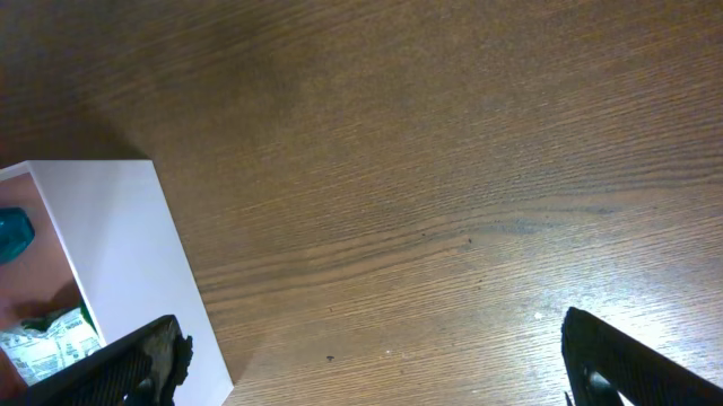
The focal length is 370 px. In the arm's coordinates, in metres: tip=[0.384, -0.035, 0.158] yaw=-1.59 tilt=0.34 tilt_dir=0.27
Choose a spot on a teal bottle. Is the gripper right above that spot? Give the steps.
Teal bottle: at (18, 243)
Going straight down, the gripper lands at: (383, 227)
Gap right in the image ≈ -0.281 m
Gap up in the image ≈ -0.017 m
Image right, in the arm's axes = (cos(yaw), sin(yaw)) = (cos(-1.59), sin(-1.59)) = (-0.019, -1.000)
Image up, in the arm's axes = (-sin(yaw), cos(yaw)) = (1.000, -0.019)
Move = gap right × image right + gap up × image up = -0.281 × (-0.019, -1.000) + (-0.017) × (1.000, -0.019) = (-0.012, 0.281) m
Target = tip + move = (0.384, -0.035) + (-0.012, 0.281) = (0.372, 0.246) m
Length of the move = √((-0.012)² + 0.281²) = 0.281 m
Lined up (within 0.02 m)? 0.281 ≥ 0.02, so no
